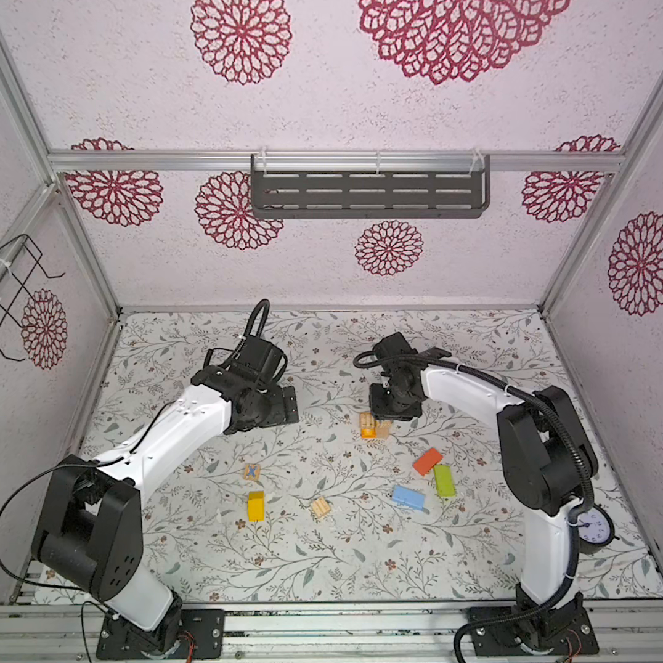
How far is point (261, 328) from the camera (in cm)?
81.5
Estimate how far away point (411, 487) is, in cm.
92.3
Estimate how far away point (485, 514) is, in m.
0.888
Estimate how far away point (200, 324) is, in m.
1.208
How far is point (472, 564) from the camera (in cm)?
83.0
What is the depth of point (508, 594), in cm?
80.0
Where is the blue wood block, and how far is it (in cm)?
(402, 495), 90.2 cm
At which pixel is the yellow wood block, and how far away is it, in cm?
(256, 501), 88.4 cm
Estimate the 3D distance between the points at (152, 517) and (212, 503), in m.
0.116
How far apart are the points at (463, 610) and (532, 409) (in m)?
0.431
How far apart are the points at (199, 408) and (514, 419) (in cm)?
37.9
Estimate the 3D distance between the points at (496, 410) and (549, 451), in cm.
7.4
